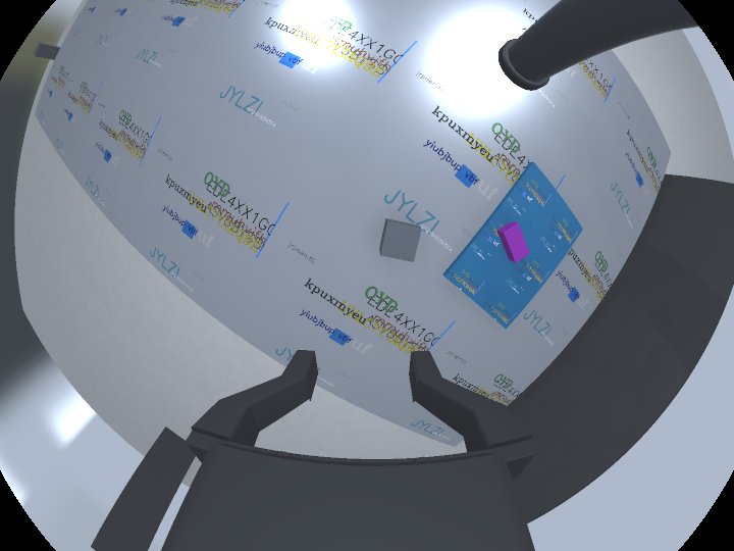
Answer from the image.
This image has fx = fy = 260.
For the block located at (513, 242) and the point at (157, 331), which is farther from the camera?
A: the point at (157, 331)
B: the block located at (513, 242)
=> A: the point at (157, 331)
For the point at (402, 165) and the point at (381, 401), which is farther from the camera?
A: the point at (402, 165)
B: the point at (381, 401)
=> B: the point at (381, 401)
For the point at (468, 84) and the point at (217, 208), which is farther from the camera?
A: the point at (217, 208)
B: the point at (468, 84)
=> A: the point at (217, 208)
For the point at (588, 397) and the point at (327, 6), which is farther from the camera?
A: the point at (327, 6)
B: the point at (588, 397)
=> B: the point at (588, 397)
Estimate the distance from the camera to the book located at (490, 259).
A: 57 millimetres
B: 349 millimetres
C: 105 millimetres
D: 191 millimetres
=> B: 349 millimetres
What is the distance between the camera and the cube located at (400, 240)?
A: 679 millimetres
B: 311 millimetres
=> B: 311 millimetres
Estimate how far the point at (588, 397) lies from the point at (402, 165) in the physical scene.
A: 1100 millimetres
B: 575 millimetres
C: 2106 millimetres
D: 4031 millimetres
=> B: 575 millimetres
